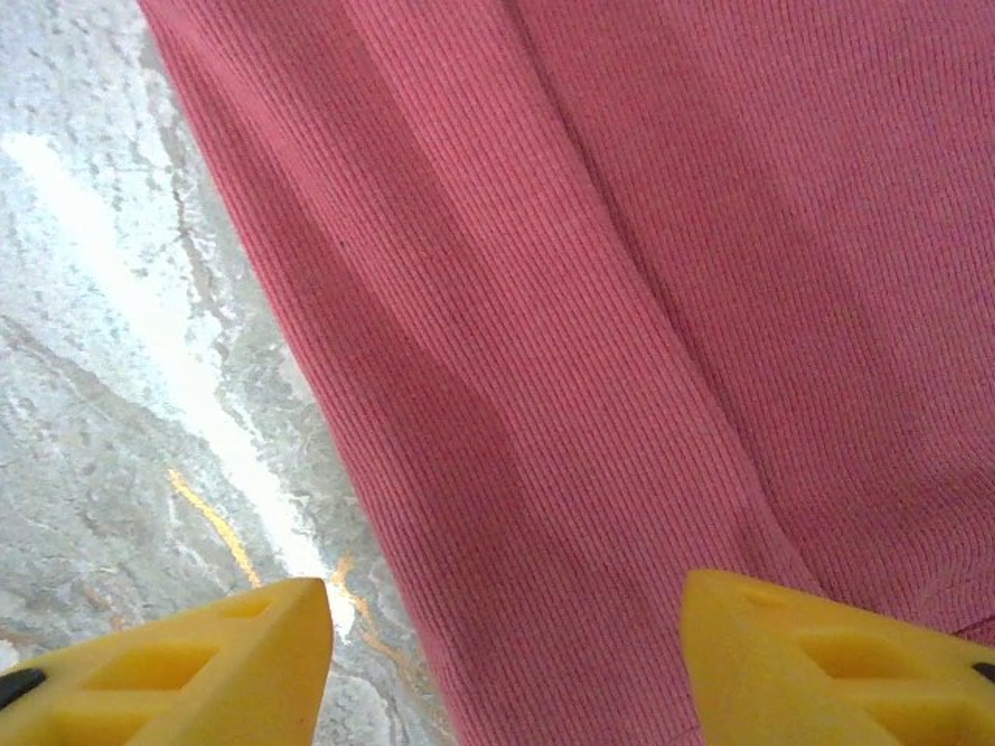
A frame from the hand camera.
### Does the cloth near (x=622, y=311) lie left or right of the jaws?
right

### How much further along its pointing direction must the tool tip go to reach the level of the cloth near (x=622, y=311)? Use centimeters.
4.8 cm

